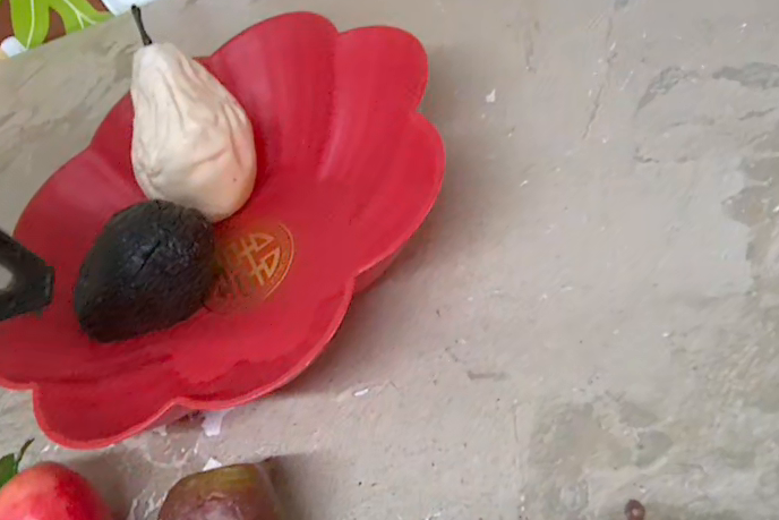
(1) Would the dark avocado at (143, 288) be in the half of this photo touching the neighbouring image if the neighbour went on the left?
Solution: yes
(2) If the photo is trimmed a little at a time from the bottom, which of the dark avocado or the beige pear gets cut off first?
Solution: the dark avocado
